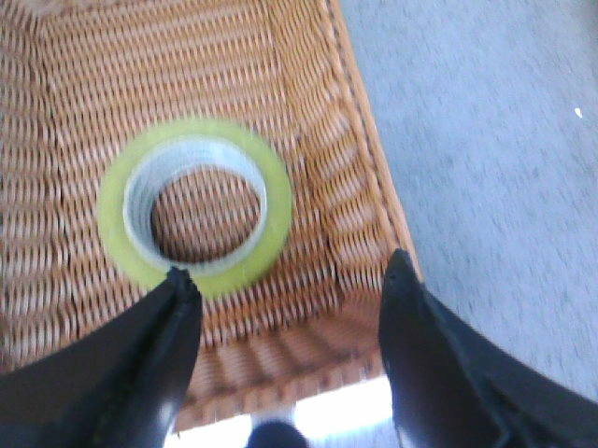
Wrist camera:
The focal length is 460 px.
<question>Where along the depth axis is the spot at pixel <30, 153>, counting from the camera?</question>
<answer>30.2 centimetres</answer>
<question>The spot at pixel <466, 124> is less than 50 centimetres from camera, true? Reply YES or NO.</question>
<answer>YES</answer>
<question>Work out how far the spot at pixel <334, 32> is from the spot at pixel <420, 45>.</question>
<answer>10.9 centimetres</answer>
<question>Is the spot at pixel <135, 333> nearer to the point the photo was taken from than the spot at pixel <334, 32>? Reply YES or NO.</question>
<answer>YES</answer>
